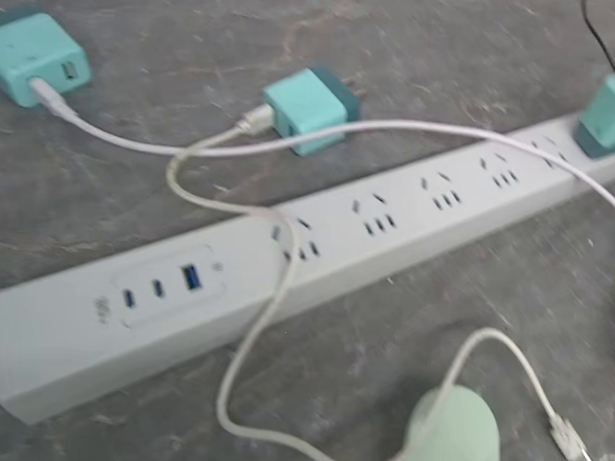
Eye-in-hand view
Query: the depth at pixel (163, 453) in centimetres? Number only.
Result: 23.7
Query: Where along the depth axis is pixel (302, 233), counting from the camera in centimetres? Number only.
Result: 25.6
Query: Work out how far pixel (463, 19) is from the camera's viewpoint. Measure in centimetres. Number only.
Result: 40.5
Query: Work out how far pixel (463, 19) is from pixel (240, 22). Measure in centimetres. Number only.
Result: 18.0
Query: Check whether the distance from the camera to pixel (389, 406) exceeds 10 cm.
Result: yes
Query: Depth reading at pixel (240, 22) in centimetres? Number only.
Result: 38.4
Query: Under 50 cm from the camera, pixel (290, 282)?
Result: yes
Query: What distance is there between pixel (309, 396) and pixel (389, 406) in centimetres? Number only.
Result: 3.8
